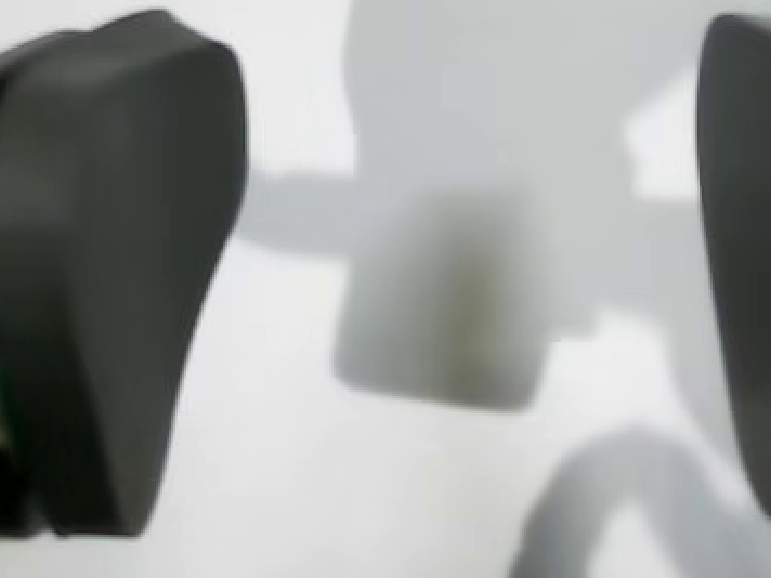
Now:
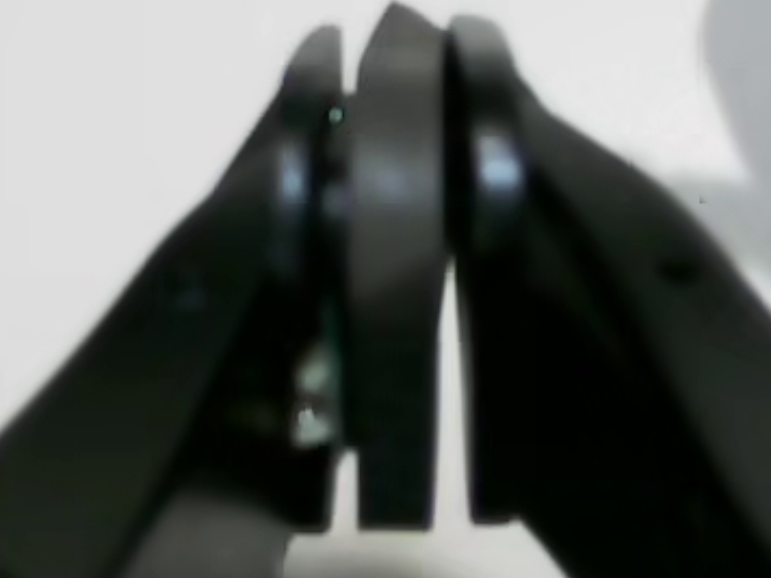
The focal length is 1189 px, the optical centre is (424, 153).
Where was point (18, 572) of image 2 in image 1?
on the gripper
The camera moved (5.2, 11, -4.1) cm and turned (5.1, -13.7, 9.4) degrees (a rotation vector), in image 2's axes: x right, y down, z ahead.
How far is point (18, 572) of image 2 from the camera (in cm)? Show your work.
Match in image 1: it moves with the camera, so can't triangulate
Depth ~ 5.8 cm
